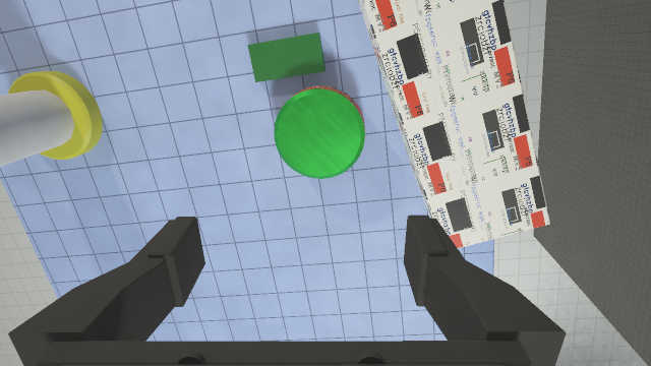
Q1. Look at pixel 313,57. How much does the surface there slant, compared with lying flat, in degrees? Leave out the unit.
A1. 0

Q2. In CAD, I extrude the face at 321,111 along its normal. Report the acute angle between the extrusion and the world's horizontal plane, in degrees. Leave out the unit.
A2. 90

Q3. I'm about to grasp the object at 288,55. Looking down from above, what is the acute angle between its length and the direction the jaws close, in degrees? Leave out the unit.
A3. 8

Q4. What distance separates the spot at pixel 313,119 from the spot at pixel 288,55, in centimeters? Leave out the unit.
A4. 6

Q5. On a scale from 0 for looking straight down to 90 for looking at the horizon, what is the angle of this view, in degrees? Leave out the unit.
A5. 22

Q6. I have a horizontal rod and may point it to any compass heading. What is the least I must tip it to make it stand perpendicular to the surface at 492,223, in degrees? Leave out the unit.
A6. 90

